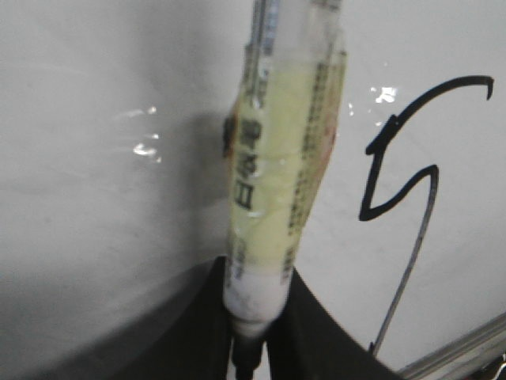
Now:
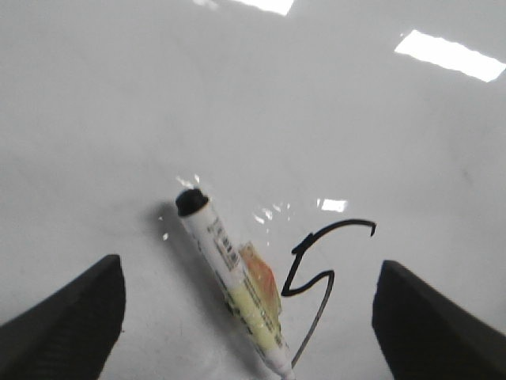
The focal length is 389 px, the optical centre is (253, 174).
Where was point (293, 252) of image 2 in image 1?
[369, 151]
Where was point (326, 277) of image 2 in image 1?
[427, 177]
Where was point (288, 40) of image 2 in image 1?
out of view
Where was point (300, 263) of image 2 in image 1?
[383, 165]
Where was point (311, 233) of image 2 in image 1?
[393, 115]
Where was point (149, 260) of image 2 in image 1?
[128, 218]
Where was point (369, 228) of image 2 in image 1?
[484, 87]
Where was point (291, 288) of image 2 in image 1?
[373, 206]
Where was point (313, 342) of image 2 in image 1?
[419, 272]
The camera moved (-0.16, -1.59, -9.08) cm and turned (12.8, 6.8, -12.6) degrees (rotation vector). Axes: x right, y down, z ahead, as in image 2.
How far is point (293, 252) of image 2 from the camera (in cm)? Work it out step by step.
In image 1: (369, 151)
Lens distortion: small
Corrected for the turn = (369, 151) rotated by (-12.8, -6.8, 12.6) degrees = (315, 258)
Shift in x = 315 - 293 = 22 px
Pixels from centre = 315 - 253 = 62 px
Depth = (focal length * move right - pixels from centre * move ahead) / shift = (389 * (-0.16) - 62 * (-9.08)) / 22 = (-62.24 - (-562.96)) / 22 = 500.72 / 22 = 22.8 cm
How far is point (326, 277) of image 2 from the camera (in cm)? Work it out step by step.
In image 1: (427, 177)
Lens distortion: small
Corrected for the turn = (427, 177) rotated by (-12.8, -6.8, 12.6) degrees = (365, 296)
Shift in x = 365 - 326 = 39 px
Pixels from centre = 365 - 253 = 112 px
Depth = (focal length * move right - pixels from centre * move ahead) / shift = (389 * (-0.16) - 112 * (-9.08)) / 39 = (-62.24 - (-1016.96)) / 39 = 954.72 / 39 = 24.5 cm
